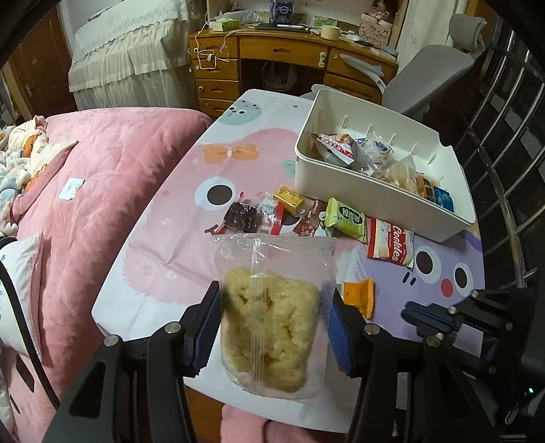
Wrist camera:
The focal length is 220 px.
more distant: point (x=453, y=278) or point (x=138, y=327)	point (x=453, y=278)
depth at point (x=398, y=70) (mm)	747
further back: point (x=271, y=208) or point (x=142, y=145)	point (x=142, y=145)
